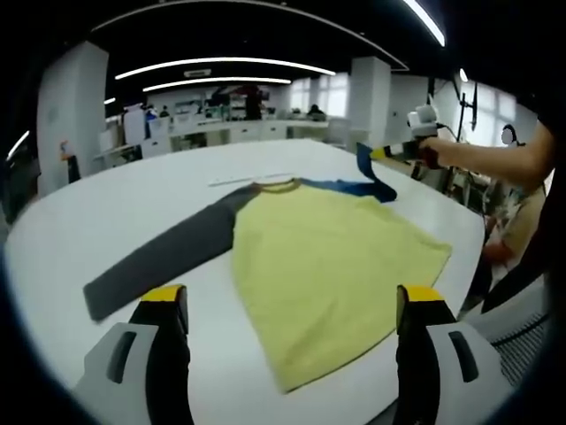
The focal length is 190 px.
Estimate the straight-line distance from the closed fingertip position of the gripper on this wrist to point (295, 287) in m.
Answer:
0.11

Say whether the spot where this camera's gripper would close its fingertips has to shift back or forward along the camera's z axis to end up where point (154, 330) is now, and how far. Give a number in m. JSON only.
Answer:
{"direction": "back", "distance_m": 0.069}

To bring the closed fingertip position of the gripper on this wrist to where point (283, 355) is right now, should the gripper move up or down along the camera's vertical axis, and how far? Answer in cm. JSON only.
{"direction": "down", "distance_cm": 9.4}

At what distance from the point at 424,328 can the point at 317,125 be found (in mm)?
3312

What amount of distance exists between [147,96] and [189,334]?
7.82 m

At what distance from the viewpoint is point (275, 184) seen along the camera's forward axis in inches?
19.60

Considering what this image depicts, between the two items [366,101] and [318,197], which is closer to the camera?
[318,197]

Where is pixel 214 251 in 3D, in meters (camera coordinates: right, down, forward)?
(-0.115, 0.066, 0.264)

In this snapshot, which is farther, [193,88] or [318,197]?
[193,88]

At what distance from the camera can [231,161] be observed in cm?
69.4

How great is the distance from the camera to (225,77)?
5141 mm

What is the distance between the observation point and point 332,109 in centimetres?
522.4

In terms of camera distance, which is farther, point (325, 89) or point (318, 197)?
point (325, 89)

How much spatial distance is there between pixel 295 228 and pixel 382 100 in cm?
484.9

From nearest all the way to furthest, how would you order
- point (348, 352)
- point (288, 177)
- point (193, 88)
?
point (348, 352) → point (288, 177) → point (193, 88)

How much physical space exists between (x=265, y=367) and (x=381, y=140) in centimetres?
508.2

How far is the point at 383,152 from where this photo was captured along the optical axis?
39.2cm

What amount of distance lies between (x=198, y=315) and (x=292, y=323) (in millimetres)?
108

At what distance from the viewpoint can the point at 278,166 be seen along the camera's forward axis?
0.65m

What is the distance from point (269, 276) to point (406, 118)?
210.22 inches

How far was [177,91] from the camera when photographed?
4869 millimetres

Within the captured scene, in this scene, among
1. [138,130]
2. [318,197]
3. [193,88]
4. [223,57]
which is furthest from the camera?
[193,88]

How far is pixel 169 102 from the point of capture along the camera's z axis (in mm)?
4908

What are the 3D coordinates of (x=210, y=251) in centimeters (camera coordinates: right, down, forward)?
(-12.2, 6.6, 26.5)

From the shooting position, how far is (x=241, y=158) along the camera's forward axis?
0.74 metres

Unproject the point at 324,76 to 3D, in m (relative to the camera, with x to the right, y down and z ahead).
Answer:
(1.130, -4.414, 5.137)

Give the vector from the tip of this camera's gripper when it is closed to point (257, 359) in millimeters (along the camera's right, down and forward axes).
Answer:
(-29, 97, 13)
